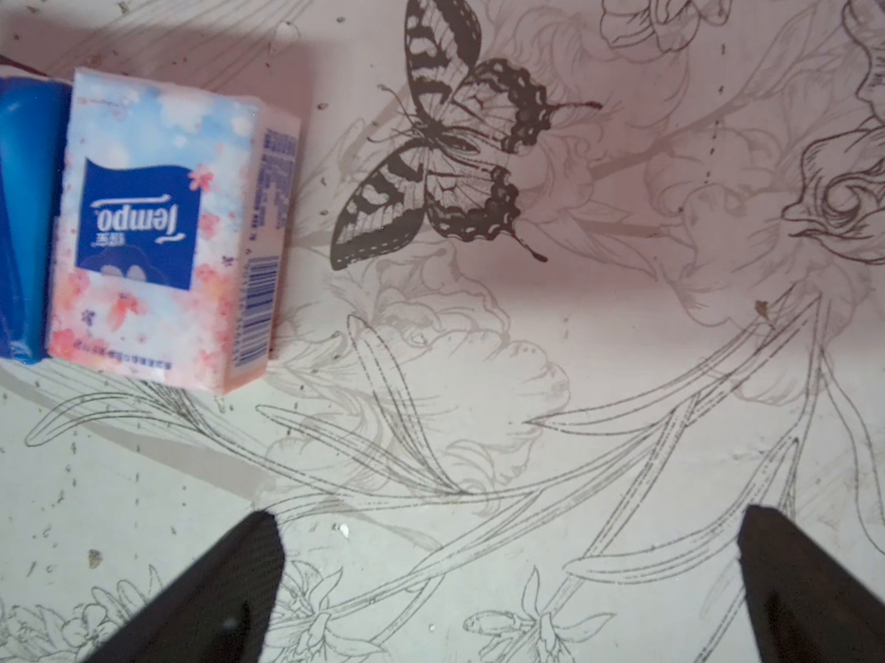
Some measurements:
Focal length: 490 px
are my fingertips right of the pink floral packet at (x=161, y=231)?
A: Yes
B: No
A: Yes
Should the gripper move down or up in the image to line up with the pink floral packet at (x=161, y=231)?
A: up
B: down
A: up
